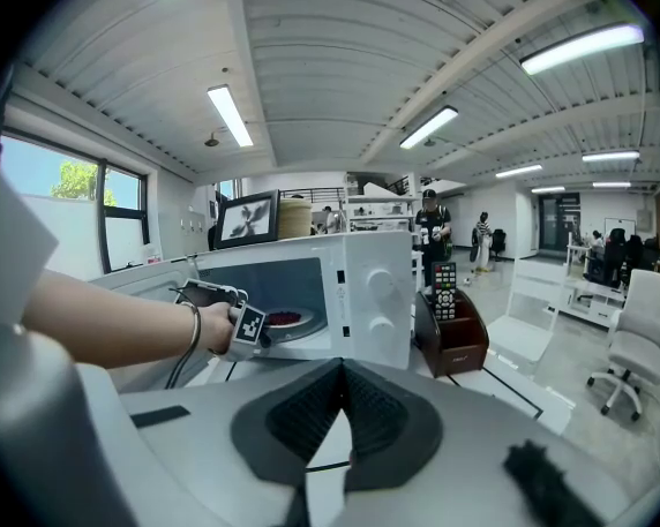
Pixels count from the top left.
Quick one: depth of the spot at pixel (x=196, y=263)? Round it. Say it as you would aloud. thirteen inches
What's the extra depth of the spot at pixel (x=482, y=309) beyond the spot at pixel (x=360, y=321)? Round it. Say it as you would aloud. fifty-seven inches
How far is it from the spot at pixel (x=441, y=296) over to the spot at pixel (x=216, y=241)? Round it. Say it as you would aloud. eighteen inches
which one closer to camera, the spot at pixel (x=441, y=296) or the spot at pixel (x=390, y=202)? the spot at pixel (x=441, y=296)
